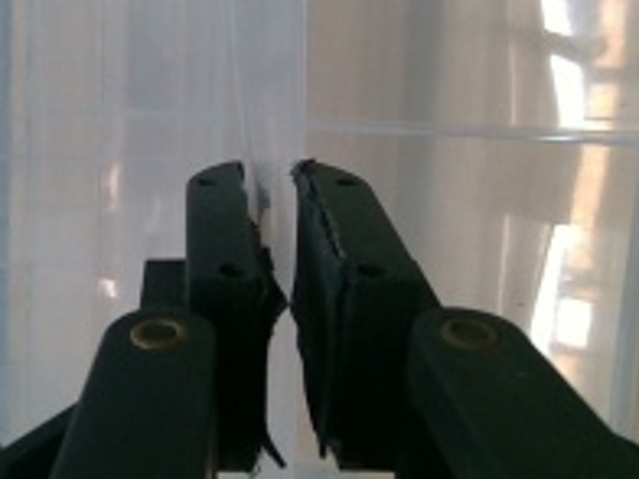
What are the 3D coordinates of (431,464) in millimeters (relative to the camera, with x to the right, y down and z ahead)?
(11, 22, 75)

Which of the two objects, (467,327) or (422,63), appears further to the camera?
(422,63)

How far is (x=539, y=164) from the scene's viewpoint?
0.280 m

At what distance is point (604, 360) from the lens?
281mm

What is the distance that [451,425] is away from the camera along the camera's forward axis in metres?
0.067

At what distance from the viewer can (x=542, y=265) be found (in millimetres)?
286

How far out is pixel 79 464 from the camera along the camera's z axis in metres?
0.056

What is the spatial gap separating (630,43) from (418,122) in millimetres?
81

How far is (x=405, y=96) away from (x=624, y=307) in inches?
4.46

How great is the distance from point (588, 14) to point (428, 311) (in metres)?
0.219

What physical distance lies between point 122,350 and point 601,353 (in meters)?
0.244

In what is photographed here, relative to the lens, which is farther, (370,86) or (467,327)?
(370,86)

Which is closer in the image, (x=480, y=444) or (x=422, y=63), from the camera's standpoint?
(x=480, y=444)

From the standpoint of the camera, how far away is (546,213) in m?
0.282

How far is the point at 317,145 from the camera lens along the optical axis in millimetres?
329

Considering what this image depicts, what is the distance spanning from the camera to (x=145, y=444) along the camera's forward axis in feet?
0.192

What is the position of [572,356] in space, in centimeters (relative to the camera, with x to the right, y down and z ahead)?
(9.1, 4.3, 28.6)

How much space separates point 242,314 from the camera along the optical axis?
0.082 metres

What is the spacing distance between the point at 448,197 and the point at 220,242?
0.222 m

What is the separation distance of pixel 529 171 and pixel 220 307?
0.223 metres

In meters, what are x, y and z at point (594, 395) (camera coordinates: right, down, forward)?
(0.098, 0.056, 0.285)
